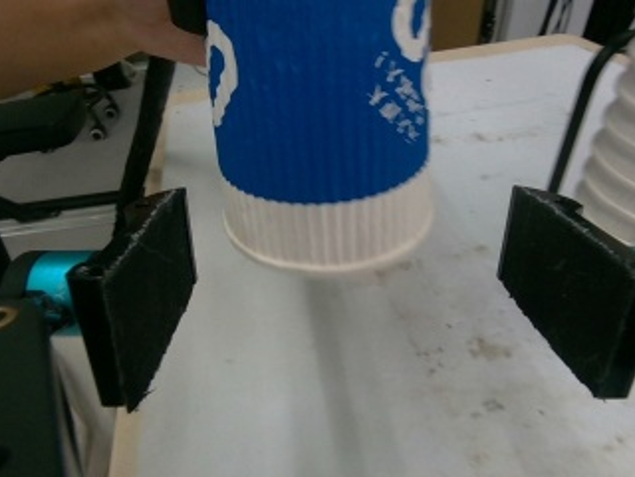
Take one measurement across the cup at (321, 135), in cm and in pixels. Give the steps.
Physical size ≈ 5.7 cm
Edges: (216, 137), (426, 135)
Apparent size = √((426 - 216)² + (137 - 135)²) = 210 px
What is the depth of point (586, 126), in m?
0.384
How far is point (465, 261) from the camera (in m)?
0.268
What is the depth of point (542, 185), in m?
0.322
